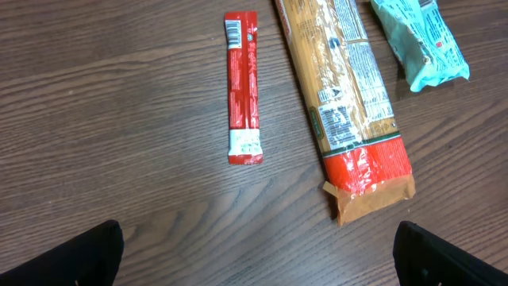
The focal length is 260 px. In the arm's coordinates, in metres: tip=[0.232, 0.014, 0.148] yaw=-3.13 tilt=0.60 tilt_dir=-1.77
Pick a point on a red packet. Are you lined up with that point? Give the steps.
Red packet: at (242, 87)
Spot straight below the gripper: (229, 198)
Offset right in the image ≈ 0.009 m
Offset up in the image ≈ 0.108 m
Image right, in the arm's axes = (cos(yaw), sin(yaw)) = (cos(-3.13), sin(-3.13)) = (-1.000, -0.012)
Image up, in the arm's axes = (-sin(yaw), cos(yaw)) = (0.012, -1.000)
Move = offset right × image right + offset up × image up = 0.009 × (-1.000, -0.012) + 0.108 × (0.012, -1.000) = (-0.008, -0.108) m
New position = tip + move = (0.232, 0.014) + (-0.008, -0.108) = (0.224, -0.094) m
Length of the move = √((-0.008)² + (-0.108)²) = 0.108 m
Lined up (within 0.02 m)? 0.108 ≥ 0.02, so no
